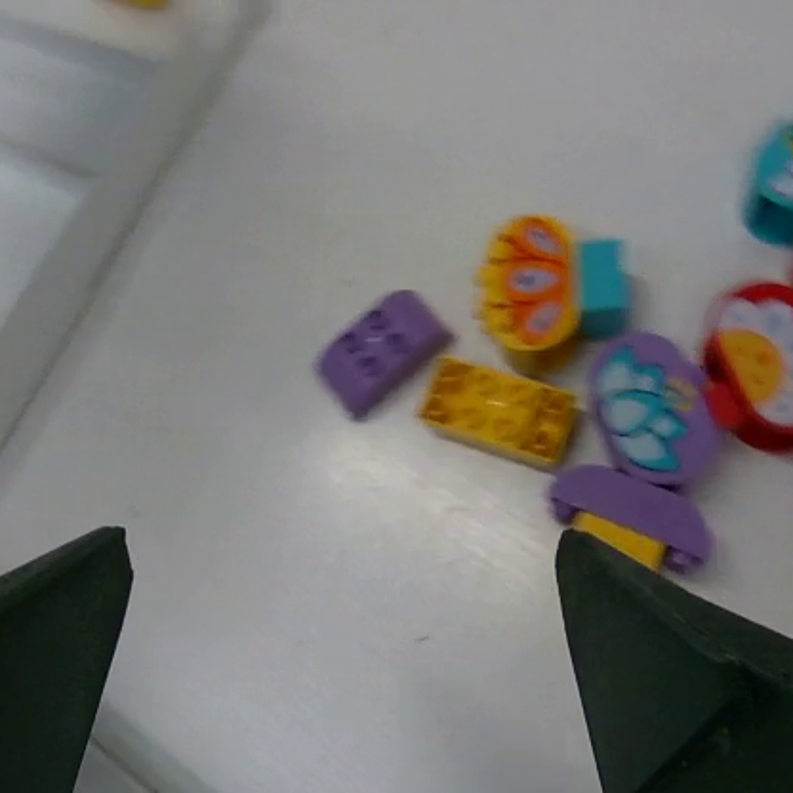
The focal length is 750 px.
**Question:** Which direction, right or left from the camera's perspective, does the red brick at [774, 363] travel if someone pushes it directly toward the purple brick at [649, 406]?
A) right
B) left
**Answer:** B)

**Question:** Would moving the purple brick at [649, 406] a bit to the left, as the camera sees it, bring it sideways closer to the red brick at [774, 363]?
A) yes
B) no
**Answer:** B)

